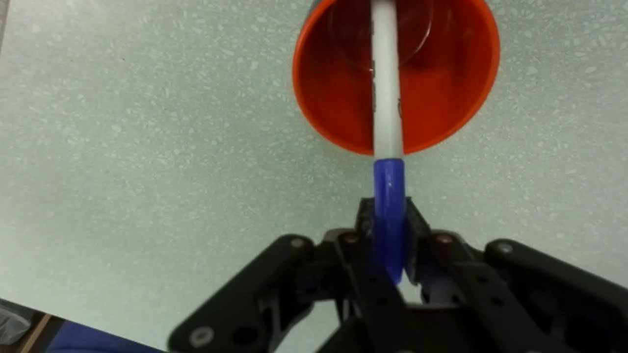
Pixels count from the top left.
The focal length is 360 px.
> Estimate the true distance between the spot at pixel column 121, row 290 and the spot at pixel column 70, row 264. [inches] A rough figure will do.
3 inches
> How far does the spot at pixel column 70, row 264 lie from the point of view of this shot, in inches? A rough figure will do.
17 inches
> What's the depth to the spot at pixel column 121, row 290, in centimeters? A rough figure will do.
48 centimeters
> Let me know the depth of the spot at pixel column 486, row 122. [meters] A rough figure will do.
0.27 meters
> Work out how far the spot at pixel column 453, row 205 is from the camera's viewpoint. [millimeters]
324 millimeters
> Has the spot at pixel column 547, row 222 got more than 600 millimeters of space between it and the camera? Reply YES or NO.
NO
